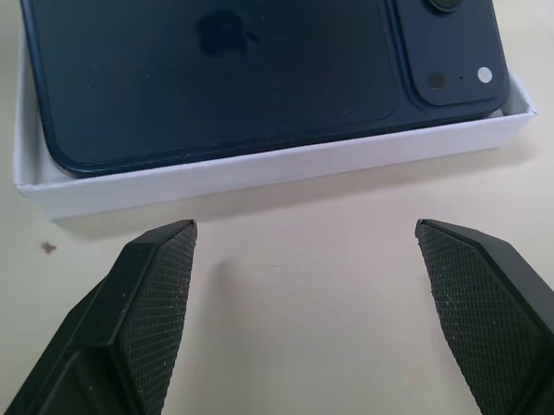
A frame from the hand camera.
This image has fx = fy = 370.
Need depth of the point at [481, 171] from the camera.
Close to 14.9 cm.
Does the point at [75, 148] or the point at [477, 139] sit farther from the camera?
the point at [477, 139]
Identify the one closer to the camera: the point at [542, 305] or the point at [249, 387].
Pretty sure it's the point at [542, 305].
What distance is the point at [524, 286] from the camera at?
It's about 6.3 cm away.
